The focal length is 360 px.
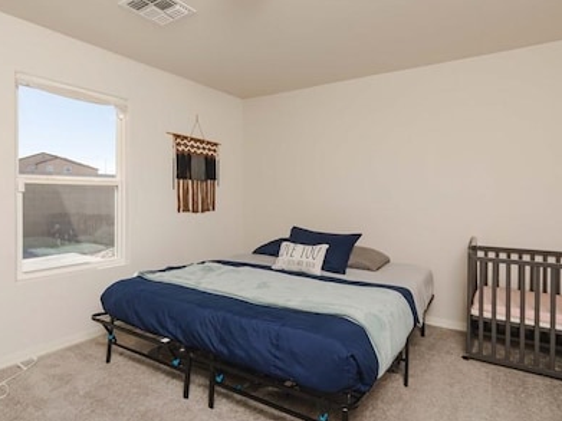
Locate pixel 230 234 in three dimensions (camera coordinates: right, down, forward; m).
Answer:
(-0.63, 0.29, 4.61)

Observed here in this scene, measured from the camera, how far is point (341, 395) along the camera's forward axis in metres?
1.81

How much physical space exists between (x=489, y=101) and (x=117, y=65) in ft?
10.9

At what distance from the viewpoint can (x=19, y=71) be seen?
256 centimetres

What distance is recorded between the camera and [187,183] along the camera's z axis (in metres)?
3.91

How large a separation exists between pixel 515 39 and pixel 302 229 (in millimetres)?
2482

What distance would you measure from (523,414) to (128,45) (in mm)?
3734

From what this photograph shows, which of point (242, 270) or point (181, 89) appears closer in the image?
point (242, 270)

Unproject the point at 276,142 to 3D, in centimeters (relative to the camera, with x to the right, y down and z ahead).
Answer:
(-5, -84, 443)

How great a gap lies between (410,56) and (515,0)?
39.1 inches

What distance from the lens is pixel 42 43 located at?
2.66 m

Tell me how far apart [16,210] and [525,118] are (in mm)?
4068

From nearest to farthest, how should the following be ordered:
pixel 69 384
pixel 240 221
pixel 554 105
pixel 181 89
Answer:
1. pixel 69 384
2. pixel 554 105
3. pixel 181 89
4. pixel 240 221

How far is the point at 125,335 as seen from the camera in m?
3.12

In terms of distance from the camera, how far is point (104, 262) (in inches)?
127

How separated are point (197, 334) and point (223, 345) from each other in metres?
0.19

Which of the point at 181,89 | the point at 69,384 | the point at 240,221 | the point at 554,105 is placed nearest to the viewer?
the point at 69,384

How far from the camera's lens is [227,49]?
306cm

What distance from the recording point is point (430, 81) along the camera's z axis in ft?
11.2

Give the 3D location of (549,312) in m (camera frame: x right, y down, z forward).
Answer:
(1.80, 0.67, 2.51)

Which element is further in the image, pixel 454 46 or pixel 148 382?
pixel 454 46

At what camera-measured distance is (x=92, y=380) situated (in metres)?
2.45
